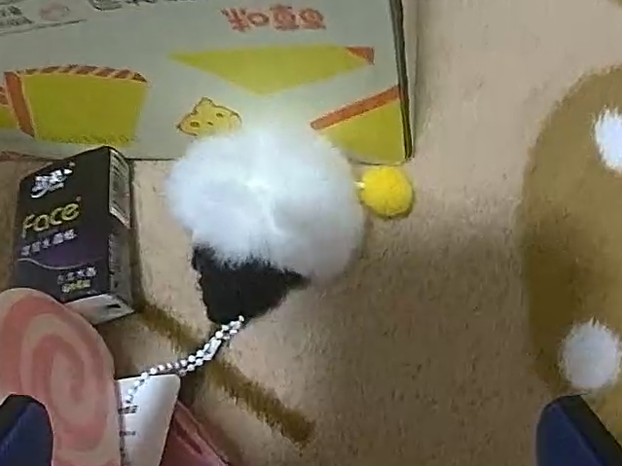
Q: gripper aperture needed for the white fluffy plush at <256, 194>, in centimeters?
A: 5.7 cm
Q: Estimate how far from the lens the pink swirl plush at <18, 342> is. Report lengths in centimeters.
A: 14.8 cm
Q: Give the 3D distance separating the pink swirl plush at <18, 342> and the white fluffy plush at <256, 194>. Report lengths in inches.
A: 3.0 in
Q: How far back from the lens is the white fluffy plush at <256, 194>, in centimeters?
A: 16.3 cm
